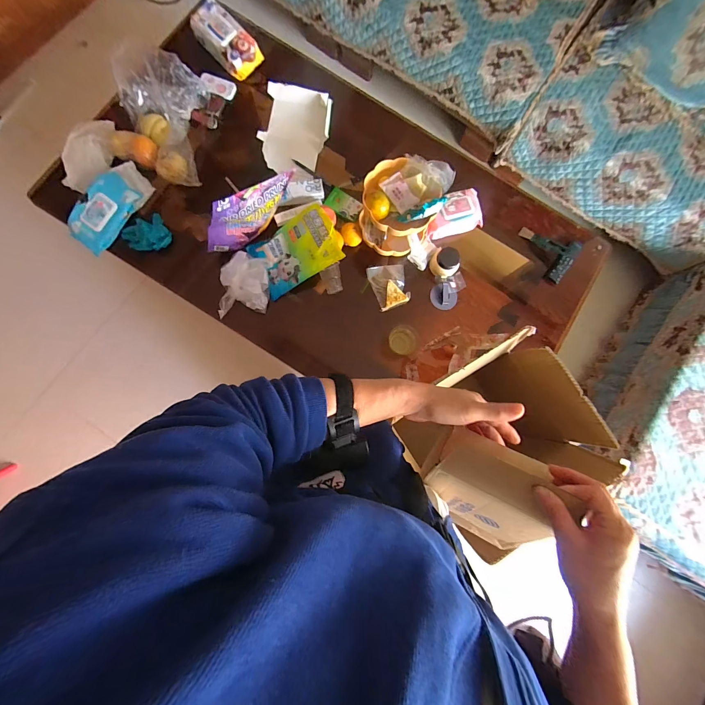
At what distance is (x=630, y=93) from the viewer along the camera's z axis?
124.5 cm

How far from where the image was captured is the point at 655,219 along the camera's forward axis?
129.9 centimetres

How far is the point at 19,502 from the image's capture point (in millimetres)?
135

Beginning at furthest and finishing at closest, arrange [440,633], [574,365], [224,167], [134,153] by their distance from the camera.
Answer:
[574,365] > [224,167] > [134,153] > [440,633]

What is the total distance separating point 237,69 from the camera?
1026 mm

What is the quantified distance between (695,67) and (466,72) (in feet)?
2.714

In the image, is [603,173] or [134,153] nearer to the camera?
[134,153]

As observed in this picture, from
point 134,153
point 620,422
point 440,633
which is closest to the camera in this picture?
point 440,633

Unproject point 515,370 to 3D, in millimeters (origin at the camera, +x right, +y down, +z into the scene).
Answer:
(374, 42, 724)

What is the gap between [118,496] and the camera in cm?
14.6

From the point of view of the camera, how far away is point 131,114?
96.3 cm

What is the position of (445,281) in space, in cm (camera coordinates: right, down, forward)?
(30.3, -23.1, 102.4)

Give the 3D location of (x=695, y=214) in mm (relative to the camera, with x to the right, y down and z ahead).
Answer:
(1320, -529, 1215)

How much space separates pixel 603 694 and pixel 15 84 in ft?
8.914

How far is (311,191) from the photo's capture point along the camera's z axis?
989mm

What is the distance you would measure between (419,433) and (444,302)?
487 millimetres

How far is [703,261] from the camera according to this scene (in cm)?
130.4

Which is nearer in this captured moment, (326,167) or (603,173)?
(326,167)

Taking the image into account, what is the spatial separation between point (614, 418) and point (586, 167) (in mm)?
1015

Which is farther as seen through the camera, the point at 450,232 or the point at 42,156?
the point at 42,156

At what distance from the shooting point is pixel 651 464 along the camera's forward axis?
108.1 centimetres

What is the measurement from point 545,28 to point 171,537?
196.0 centimetres

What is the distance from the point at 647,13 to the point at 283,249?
1.650 meters
